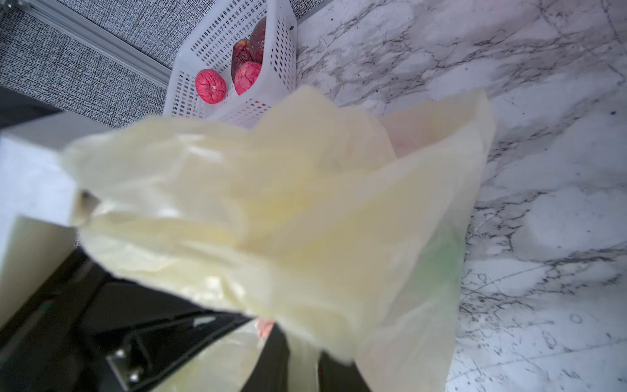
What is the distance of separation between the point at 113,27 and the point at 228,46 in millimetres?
302

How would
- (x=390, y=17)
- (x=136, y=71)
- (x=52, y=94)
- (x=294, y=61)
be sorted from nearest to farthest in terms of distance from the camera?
1. (x=390, y=17)
2. (x=294, y=61)
3. (x=52, y=94)
4. (x=136, y=71)

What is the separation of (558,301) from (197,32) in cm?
68.9

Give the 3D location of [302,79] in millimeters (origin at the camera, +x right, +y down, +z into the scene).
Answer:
(-4, -187, 400)

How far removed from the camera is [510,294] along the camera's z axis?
181 millimetres

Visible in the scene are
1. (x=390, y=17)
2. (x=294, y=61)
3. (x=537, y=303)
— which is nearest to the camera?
(x=537, y=303)

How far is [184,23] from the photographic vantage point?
1.680ft

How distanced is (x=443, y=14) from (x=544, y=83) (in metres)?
0.14

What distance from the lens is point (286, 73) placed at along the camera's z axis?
14.27 inches

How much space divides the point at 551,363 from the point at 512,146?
0.527ft

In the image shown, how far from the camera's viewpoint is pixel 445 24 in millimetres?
261

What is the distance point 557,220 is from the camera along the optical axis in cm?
17.4

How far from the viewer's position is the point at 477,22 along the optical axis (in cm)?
24.1

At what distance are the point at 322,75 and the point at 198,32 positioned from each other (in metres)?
0.34

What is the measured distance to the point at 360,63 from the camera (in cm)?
33.0

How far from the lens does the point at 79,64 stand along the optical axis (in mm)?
532

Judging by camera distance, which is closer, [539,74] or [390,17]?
[539,74]

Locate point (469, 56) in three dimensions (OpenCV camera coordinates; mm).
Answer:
(179, -136, 239)

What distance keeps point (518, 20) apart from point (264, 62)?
27.9cm

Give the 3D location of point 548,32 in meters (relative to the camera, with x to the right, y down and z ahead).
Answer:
(0.224, -0.134, 0.201)

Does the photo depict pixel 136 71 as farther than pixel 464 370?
Yes

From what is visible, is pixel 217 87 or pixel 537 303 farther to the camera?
pixel 217 87

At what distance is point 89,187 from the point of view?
2.01 inches
